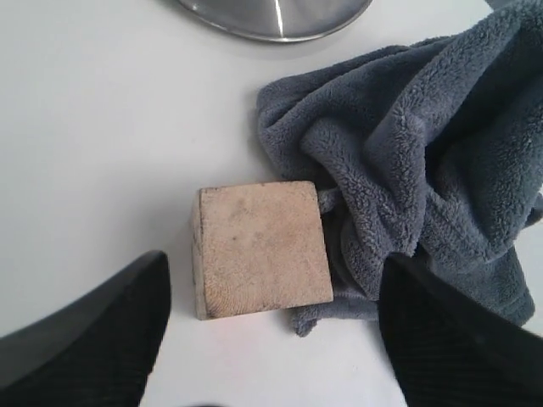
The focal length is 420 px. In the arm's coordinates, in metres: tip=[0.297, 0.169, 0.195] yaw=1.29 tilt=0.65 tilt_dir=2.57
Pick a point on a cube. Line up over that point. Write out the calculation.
Cube: pixel (262, 246)
Going straight down, the gripper lands at: (221, 300)
Offset right in the picture ≈ 0.024 m
Offset up in the picture ≈ 0.033 m
Picture right, in the arm's axes = (cos(yaw), sin(yaw)) = (cos(1.29), sin(1.29)) = (0.277, 0.961)
Picture up, in the arm's axes = (-sin(yaw), cos(yaw)) = (-0.961, 0.277)
Move = offset right * picture right + offset up * picture up = 0.024 * (0.277, 0.961) + 0.033 * (-0.961, 0.277) = (-0.025, 0.032) m
Goal = tip + move = (0.297, 0.169) + (-0.025, 0.032) = (0.272, 0.201) m
Length of the move = sqrt((-0.025)^2 + 0.032^2) = 0.041 m
Lined up to begin with (within 0.02 m)? 0.041 >= 0.02, so no
